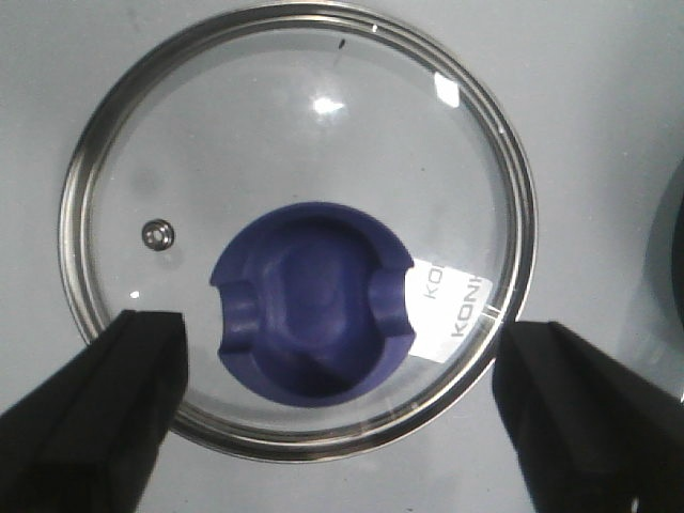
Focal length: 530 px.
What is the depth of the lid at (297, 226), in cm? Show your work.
Actual span ≈ 17.2 cm
Edge pixels: (137, 64), (462, 393)
Apparent span = √((462 − 137)² + (393 − 64)²) = 462 px
Distance from the camera = focal length × actual span ÷ apparent span = 530 × 17.2 ÷ 462 = 19.7 cm
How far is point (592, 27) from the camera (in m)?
0.191
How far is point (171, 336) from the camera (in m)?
0.097
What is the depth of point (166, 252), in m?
0.191
